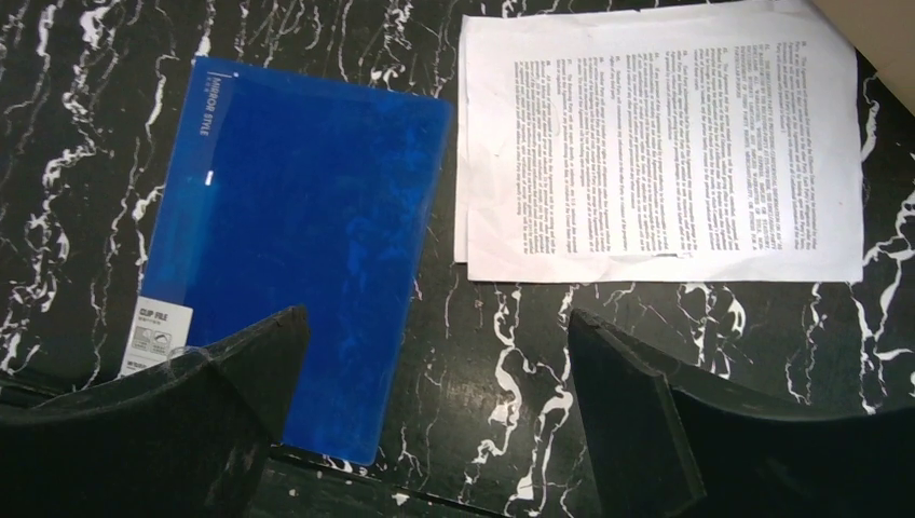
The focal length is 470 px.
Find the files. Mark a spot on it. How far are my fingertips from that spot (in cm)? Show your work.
Where the fingertips would meet: pixel (433, 319), depth ≈ 14.9 cm
Files: pixel (659, 141), depth ≈ 37.1 cm
Ahead = object depth - fingertip depth = 37.1 - 14.9 = 22.2 cm
Right of the fingertips ≈ 16.8 cm
Down from the fingertips ≈ -11.5 cm
Total distance = √(ahead² + right² + down²) = √(22.2² + 16.8² + (-11.5)²) = 30.1 cm
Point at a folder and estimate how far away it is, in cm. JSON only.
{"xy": [291, 227], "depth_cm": 41.4}
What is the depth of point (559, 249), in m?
0.377
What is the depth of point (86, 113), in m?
0.452
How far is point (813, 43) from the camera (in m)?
0.357
